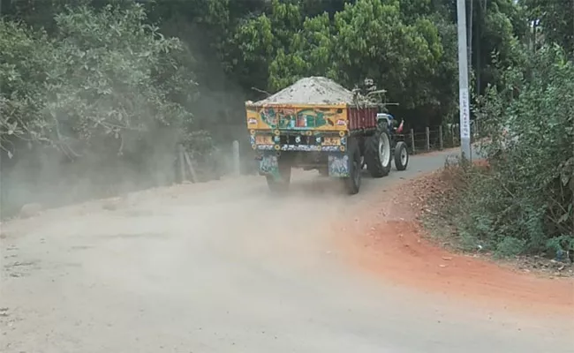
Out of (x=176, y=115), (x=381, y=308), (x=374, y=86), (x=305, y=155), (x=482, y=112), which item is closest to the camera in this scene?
(x=381, y=308)

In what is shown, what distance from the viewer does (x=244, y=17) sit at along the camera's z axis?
21.3 metres

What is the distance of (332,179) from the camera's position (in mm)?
15375

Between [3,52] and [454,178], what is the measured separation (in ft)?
32.1

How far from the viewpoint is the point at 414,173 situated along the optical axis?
688 inches

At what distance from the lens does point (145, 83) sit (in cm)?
1498

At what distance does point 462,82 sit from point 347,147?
3.80 m

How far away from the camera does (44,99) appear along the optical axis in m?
13.3

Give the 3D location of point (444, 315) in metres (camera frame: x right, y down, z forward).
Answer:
(1.46, 1.29, 5.88)

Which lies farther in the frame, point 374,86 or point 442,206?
point 374,86

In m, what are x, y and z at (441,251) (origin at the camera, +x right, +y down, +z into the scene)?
(2.14, 1.03, 8.77)

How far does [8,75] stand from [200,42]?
8.86m

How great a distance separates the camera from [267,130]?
12992 millimetres

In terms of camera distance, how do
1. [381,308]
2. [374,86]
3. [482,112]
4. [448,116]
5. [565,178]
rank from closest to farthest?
[381,308]
[565,178]
[482,112]
[374,86]
[448,116]

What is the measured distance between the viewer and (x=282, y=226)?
10.4 meters

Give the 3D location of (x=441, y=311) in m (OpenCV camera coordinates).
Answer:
(1.46, 1.28, 6.02)

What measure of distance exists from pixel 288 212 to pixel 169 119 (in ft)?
19.0

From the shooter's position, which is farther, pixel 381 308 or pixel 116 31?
pixel 116 31

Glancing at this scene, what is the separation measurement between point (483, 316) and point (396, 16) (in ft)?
58.6

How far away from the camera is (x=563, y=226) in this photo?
8641mm

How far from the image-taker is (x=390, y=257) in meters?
8.33

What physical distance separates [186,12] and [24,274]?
562 inches

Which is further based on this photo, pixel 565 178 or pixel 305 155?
pixel 305 155
